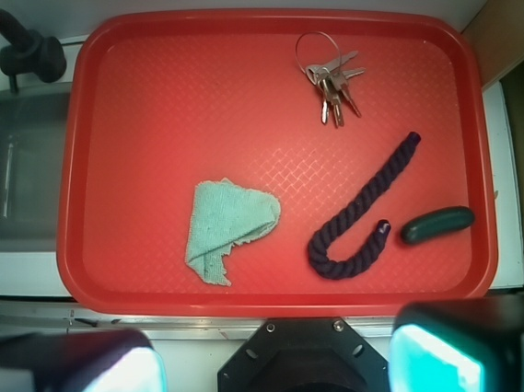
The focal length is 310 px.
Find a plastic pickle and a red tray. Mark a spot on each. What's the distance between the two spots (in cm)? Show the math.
Plastic pickle: pixel (438, 224), depth ≈ 28.4 cm
Red tray: pixel (139, 110), depth ≈ 30.7 cm
Offset in the image plane ≈ 31.9 cm
Depth offset = 30.7 - 28.4 = 2.3 cm
Straight-line distance = sqrt(offset in the image plane^2 + depth offset^2) = sqrt(31.9^2 + 2.3^2) = 32.0 cm
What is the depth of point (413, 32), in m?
0.317
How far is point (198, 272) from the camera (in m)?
0.288
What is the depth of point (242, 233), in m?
0.287
